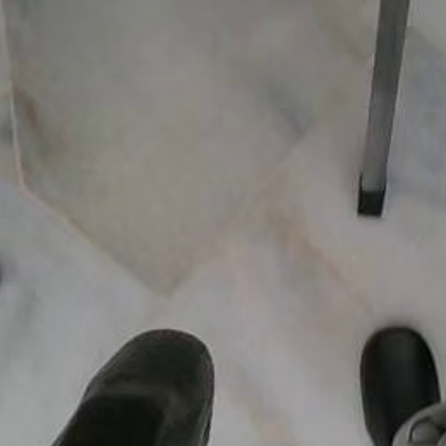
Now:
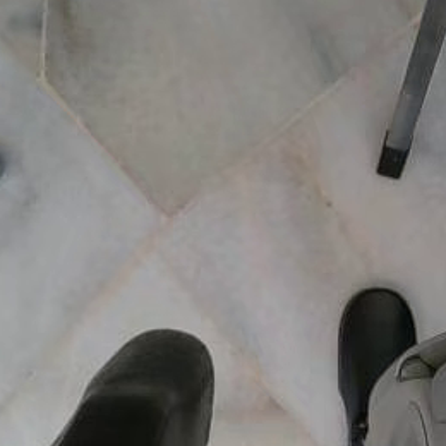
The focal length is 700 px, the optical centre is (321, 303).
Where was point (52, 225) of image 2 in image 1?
[56, 324]
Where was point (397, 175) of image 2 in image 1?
[378, 216]
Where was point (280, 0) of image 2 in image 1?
[236, 70]
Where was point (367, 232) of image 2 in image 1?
[361, 276]
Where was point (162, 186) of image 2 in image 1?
[155, 267]
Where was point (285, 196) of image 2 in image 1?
[275, 256]
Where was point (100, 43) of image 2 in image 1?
[71, 142]
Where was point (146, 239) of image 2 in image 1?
[149, 321]
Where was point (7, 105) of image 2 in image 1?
out of view
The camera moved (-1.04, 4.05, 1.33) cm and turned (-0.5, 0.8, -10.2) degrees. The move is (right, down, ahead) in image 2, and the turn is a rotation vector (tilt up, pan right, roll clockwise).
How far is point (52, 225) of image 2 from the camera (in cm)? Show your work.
Same point in image 1: (56, 324)
Lens distortion: small
Corrected for the turn = (56, 324) rotated by (0.5, -0.8, 10.2) degrees = (46, 270)
Parallax in y = 270 - 225 = 45 px
Pixels from centre = 270 - 303 = -33 px
Depth = (focal length * move down - pixels from centre * move ahead) / parallax = (700 * 4.05 - (-33) * 1.33) / 45 = (2835 - (-43.89)) / 45 = 2878.89 / 45 = 64.0 cm
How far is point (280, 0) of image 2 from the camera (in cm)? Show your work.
Same point in image 1: (236, 70)
Lens distortion: small
Corrected for the turn = (236, 70) rotated by (0.5, -0.8, 10.2) degrees = (269, 51)
Parallax in y = 51 - 0 = 51 px
Pixels from centre = 51 - 303 = -252 px
Depth = (focal length * move down - pixels from centre * move ahead) / parallax = (700 * 4.05 - (-252) * 1.33) / 51 = (2835 - (-335.16)) / 51 = 3170.16 / 51 = 62.2 cm
